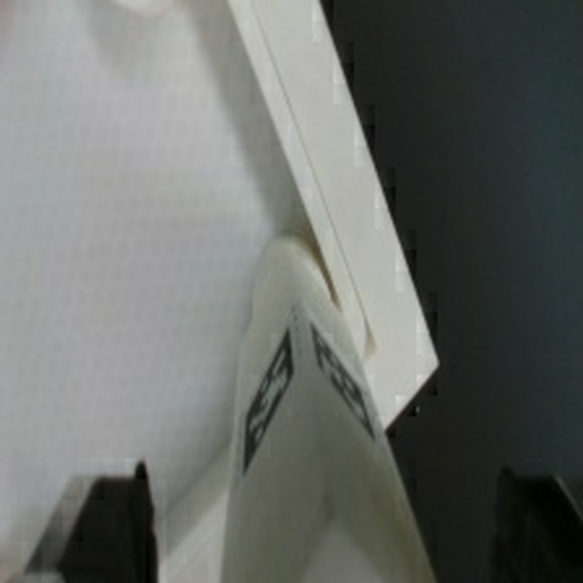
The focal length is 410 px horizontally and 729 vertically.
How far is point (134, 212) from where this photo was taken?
0.180m

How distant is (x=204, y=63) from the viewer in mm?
173

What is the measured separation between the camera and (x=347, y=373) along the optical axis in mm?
118

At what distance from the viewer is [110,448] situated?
195 mm

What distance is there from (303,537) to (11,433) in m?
0.182

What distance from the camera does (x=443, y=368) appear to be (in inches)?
8.27

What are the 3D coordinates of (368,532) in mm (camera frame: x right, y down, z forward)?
(12, 22, 66)

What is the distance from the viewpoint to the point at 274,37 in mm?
150

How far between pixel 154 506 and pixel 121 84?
0.112 meters

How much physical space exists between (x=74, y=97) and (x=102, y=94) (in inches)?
0.45

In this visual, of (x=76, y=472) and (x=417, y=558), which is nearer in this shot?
(x=417, y=558)

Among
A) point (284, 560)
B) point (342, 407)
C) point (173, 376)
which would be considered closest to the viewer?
point (284, 560)

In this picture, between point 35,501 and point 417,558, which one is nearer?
point 417,558

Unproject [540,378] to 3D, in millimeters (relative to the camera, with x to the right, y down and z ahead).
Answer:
(128, 27, 217)

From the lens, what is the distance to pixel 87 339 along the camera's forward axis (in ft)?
0.610

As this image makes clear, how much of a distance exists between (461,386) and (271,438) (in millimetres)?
151

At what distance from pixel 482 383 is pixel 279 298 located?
12.9 centimetres

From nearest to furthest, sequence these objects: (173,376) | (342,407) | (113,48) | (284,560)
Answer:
(284,560) → (342,407) → (113,48) → (173,376)

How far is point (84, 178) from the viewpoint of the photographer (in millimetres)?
175

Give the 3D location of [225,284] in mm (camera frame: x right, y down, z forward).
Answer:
(-33, -1, 189)

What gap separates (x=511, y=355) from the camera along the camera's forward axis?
213 mm

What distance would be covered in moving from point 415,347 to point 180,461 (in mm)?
114

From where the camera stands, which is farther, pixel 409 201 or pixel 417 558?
pixel 409 201
